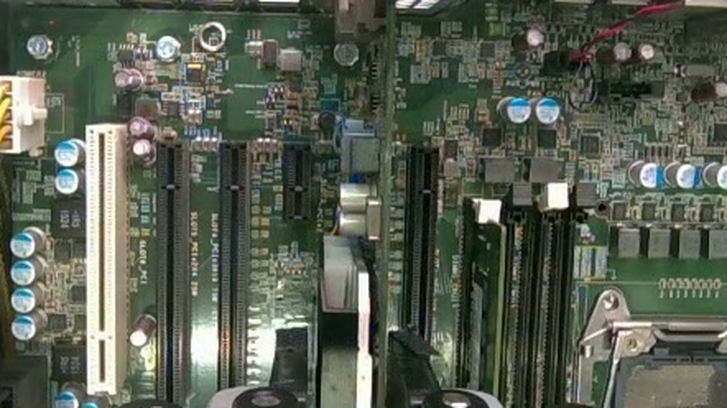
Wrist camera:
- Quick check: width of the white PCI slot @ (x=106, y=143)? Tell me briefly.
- A gripper closing on the white PCI slot @ (x=106, y=143) needs an opening of about 1.3cm.
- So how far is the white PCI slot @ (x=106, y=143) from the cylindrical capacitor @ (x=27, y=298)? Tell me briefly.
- distance from the white PCI slot @ (x=106, y=143) to the cylindrical capacitor @ (x=27, y=298) is roughly 5.7cm
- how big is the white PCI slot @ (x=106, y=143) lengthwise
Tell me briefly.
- Lengthwise, the white PCI slot @ (x=106, y=143) comes in at around 8.5cm.
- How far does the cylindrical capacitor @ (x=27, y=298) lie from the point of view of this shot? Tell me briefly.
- Seen from the camera, the cylindrical capacitor @ (x=27, y=298) lies at a depth of 20.7cm.
